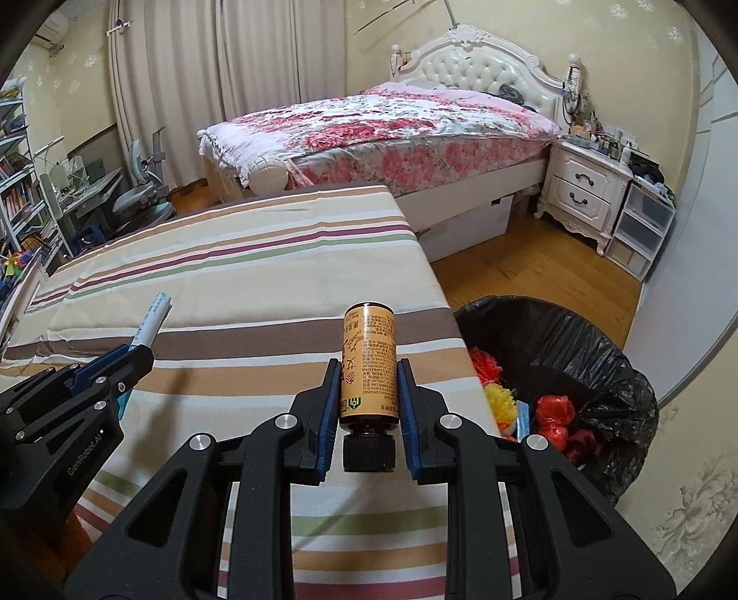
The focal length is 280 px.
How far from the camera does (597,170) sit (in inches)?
43.22

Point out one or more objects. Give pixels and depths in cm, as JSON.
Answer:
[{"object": "amber bottle", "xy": [369, 364], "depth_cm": 10.7}, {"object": "black-lined trash bin", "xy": [576, 351], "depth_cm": 28.2}]

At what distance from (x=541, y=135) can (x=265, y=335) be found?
1.605m

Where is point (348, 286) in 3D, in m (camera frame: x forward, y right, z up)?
(0.237, -0.018, 0.009)

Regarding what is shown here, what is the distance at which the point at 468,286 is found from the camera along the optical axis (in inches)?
46.08

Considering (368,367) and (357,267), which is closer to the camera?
(368,367)

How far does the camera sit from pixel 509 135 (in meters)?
1.013

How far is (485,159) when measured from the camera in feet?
3.341

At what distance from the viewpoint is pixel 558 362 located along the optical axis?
0.955 ft

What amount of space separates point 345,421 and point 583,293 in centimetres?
145.8

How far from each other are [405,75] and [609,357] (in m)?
3.012

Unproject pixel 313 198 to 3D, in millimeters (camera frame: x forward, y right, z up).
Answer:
(373, -79, 137)

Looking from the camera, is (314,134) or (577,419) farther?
(314,134)

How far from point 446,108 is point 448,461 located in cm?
163.2

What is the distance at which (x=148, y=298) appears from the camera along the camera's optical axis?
0.803 feet

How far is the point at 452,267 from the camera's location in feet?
4.143

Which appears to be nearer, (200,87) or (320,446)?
(320,446)

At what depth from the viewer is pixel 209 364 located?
0.185 meters
